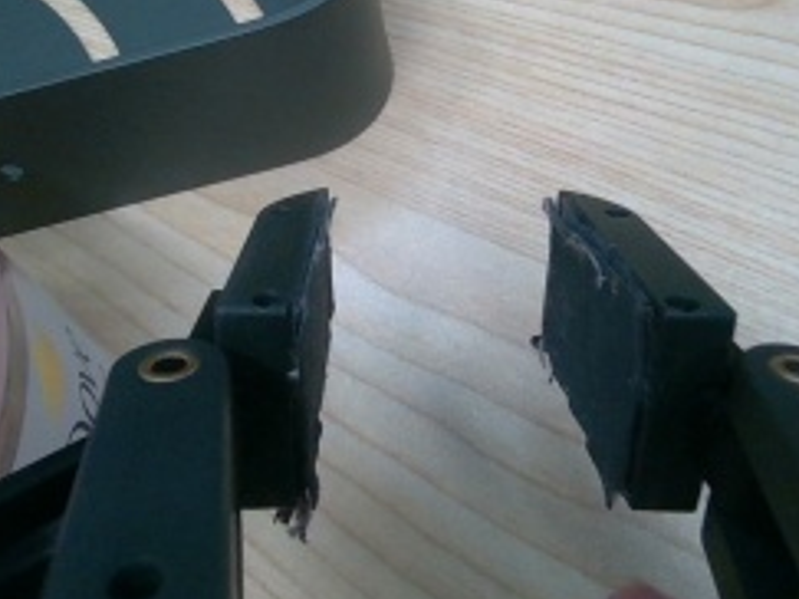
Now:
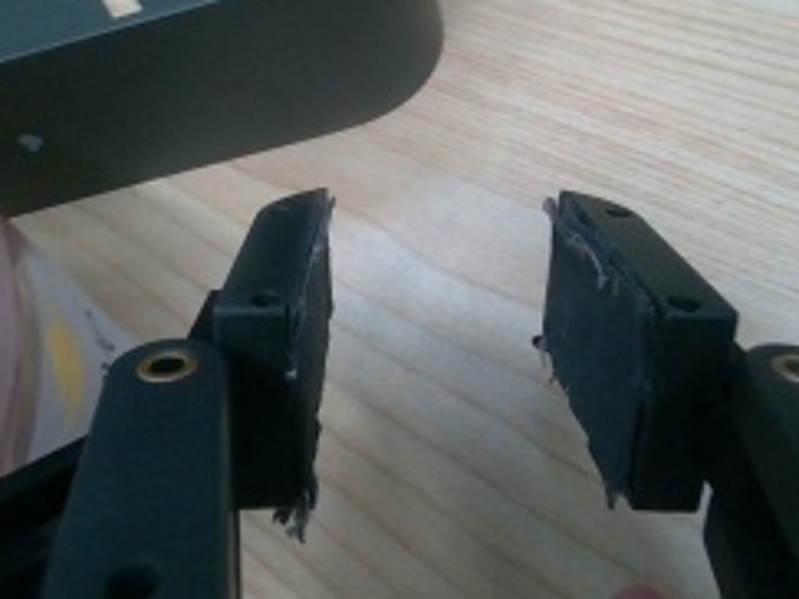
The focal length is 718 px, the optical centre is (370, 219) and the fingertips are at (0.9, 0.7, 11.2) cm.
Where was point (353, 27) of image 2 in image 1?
[311, 70]
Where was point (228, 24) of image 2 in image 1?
[203, 66]
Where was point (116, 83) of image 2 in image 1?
[94, 119]
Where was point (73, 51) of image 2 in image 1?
[60, 90]
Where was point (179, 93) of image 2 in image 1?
[152, 128]
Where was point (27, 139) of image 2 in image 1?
[9, 170]
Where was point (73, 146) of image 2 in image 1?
[52, 175]
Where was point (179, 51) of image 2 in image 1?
[155, 89]
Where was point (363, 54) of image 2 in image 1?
[319, 93]
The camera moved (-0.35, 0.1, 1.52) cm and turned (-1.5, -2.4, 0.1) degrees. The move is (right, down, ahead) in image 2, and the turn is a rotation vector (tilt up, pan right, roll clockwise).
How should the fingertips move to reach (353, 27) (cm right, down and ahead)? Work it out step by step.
Same point in image 1: (311, 70)
Lens distortion: small
With the camera's turn undone = (311, 70) rotated by (1.5, 2.4, -0.1) degrees = (341, 51)
Disparity in y = 51 − 27 = 24 px
Pixels from centre = 51 − 219 = -168 px
Depth = (focal length × move down − pixels from centre × move ahead) ÷ disparity = (718 × 0.1 − (-168) × 1.52) ÷ 24 = (71.8 − (-255.36)) ÷ 24 = 327.16 ÷ 24 = 13.6 cm
Right of the camera = (x − centre x) × depth ÷ focal length = (353 − 370) × 13.6 ÷ 718 = -0.3 cm
Down from the camera = (y − centre y) × depth ÷ focal length = (27 − 219) × 13.6 ÷ 718 = -3.6 cm
From the fingertips = (right, down, depth) − fingertips = (-0.3, -3.6, 13.6) − (0.9, 0.7, 11.2) = (-1.2, -4.3, 2.4) cm
Between the fingers? no
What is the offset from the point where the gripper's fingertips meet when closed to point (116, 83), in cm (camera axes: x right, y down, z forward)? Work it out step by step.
Same point in image 1: (94, 119)
Lens distortion: small
With the camera's turn undone = (94, 119) rotated by (1.5, 2.4, -0.1) degrees = (127, 102)
Disparity in y = 102 − 83 = 19 px
Pixels from centre = 102 − 219 = -117 px
Depth = (focal length × move down − pixels from centre × move ahead) ÷ disparity = (718 × 0.1 − (-117) × 1.52) ÷ 19 = (71.8 − (-177.84)) ÷ 19 = 249.64 ÷ 19 = 13.1 cm
Right of the camera = (x − centre x) × depth ÷ focal length = (116 − 370) × 13.1 ÷ 718 = -4.6 cm
Down from the camera = (y − centre y) × depth ÷ focal length = (83 − 219) × 13.1 ÷ 718 = -2.5 cm
From the fingertips = (right, down, depth) − fingertips = (-4.6, -2.5, 13.1) − (0.9, 0.7, 11.2) = (-5.5, -3.2, 1.9) cm
Between the fingers? no
